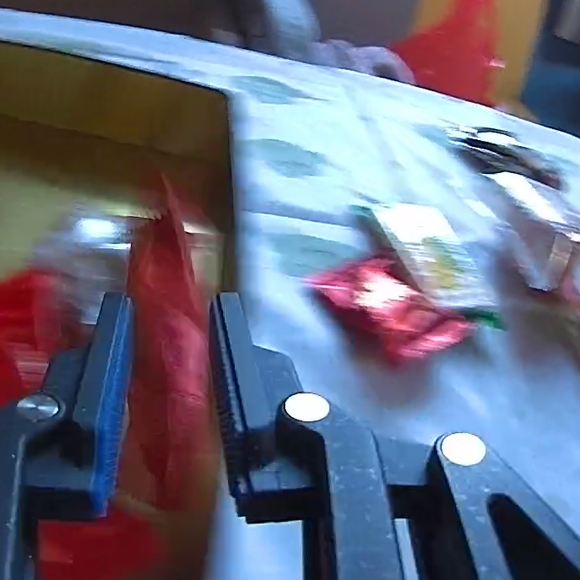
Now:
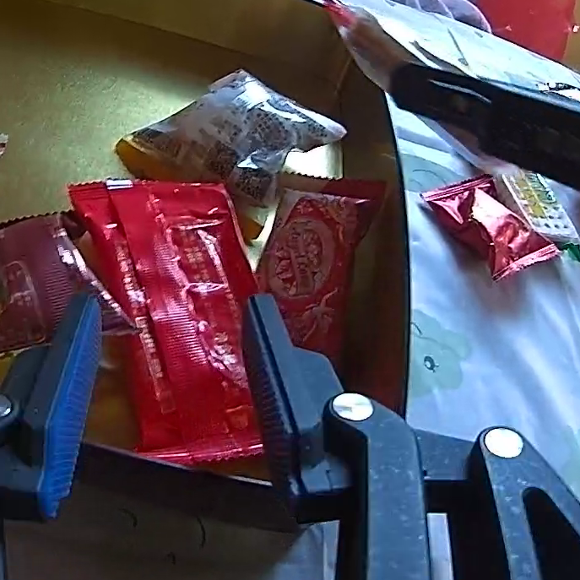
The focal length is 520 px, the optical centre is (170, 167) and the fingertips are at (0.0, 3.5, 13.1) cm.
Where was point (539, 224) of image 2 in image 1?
[446, 297]
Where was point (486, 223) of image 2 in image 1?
[381, 308]
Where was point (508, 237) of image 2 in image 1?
[407, 321]
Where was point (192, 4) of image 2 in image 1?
[71, 96]
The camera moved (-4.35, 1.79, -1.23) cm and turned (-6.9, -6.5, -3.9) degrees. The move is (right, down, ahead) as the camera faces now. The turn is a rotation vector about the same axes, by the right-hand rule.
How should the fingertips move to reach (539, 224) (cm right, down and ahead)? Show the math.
Match in image 1: (446, 297)
Lens distortion: too large to triangulate
Depth ≈ 24.4 cm
Right of the camera ≈ 21.3 cm
Down from the camera ≈ 3.2 cm
Offset = (right, down, depth) - fingertips = (21.3, 3.2, 24.4) - (0.0, 3.5, 13.1) = (21.3, -0.3, 11.3) cm
Would the fingertips close on that exact spot? no
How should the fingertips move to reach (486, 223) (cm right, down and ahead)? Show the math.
Match in image 1: (381, 308)
Lens distortion: too large to triangulate
Depth ≈ 23.4 cm
Right of the camera ≈ 16.5 cm
Down from the camera ≈ 2.9 cm
Offset = (right, down, depth) - fingertips = (16.5, 2.9, 23.4) - (0.0, 3.5, 13.1) = (16.5, -0.6, 10.3) cm
Would the fingertips close on that exact spot? no
